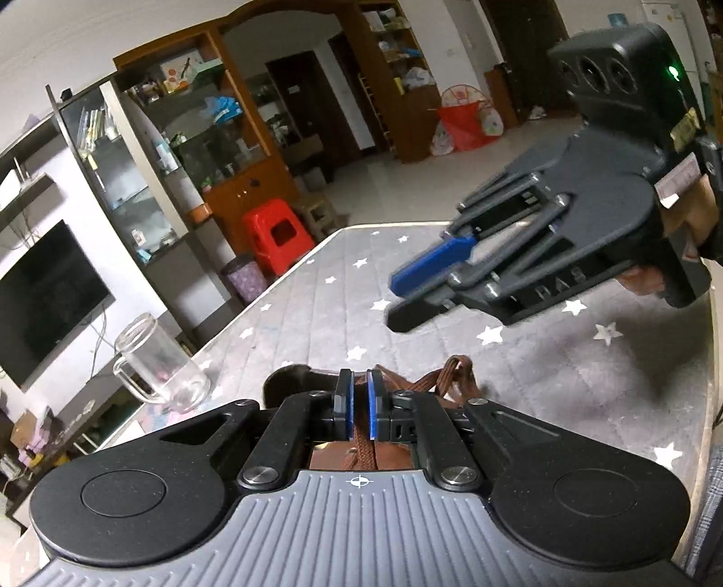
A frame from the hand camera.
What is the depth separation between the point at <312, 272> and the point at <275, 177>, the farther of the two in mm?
2023
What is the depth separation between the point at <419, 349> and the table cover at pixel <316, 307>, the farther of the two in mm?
144
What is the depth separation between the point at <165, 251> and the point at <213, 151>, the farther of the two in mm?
638
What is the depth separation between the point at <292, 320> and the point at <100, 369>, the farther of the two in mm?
1243
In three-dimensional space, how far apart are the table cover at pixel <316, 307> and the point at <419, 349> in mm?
193
